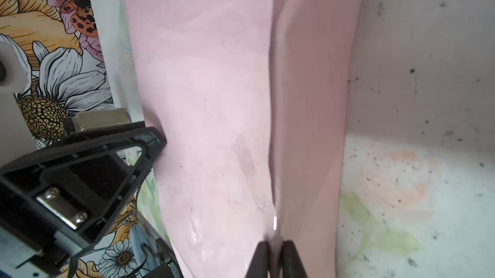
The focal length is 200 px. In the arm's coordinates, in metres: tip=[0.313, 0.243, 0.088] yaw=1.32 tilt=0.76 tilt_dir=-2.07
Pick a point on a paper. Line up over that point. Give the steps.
Paper: pixel (204, 70)
Spot straight below the gripper: (341, 187)
Offset right in the picture ~ -0.031 m
Offset up in the picture ~ 0.075 m
Picture right, in the arm's axes = (cos(yaw), sin(yaw)) = (cos(1.32), sin(1.32)) = (0.248, 0.969)
Picture up, in the arm's axes = (-sin(yaw), cos(yaw)) = (-0.969, 0.248)
Move = offset right * picture right + offset up * picture up = -0.031 * (0.248, 0.969) + 0.075 * (-0.969, 0.248) = (-0.080, -0.011) m
Goal = tip + move = (0.313, 0.243) + (-0.080, -0.011) = (0.233, 0.232) m
Length of the move = sqrt((-0.080)**2 + (-0.011)**2) = 0.081 m
Already lined up (within 0.02 m)? 0.081 >= 0.02, so no
